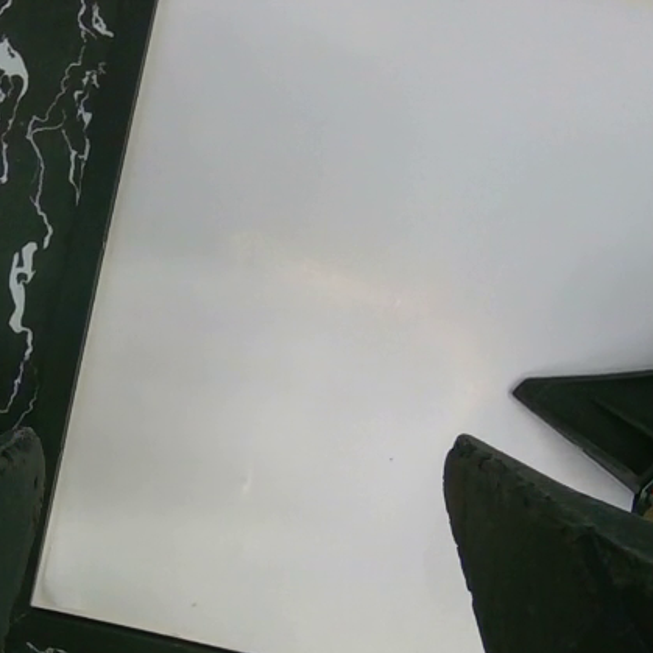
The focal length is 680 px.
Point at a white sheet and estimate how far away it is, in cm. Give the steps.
Position in the image: (409, 172)
Edges: (105, 260), (591, 370)
Apparent span = √((591 - 105)² + (370 - 260)²) = 498 px
Actual span ≈ 27.8 cm
Depth = focal length · actual span / apparent span = 680 · 27.8 / 498 = 38.0 cm
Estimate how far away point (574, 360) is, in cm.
37.4
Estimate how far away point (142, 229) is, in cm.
37.1
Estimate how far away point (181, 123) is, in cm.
37.0
